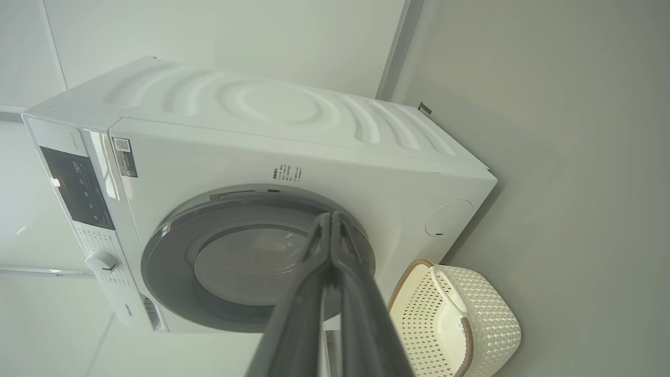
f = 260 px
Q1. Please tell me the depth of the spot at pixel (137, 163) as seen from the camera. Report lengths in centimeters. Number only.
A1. 37.4

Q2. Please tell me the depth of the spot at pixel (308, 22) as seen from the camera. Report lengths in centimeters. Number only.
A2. 82.4

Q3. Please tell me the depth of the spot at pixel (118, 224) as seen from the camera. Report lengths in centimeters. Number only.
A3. 43.6

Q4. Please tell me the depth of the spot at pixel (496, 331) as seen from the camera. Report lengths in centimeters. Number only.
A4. 42.3

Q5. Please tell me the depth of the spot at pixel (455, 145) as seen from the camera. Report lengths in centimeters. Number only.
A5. 62.3

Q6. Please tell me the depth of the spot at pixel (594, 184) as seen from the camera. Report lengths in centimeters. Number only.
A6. 36.1

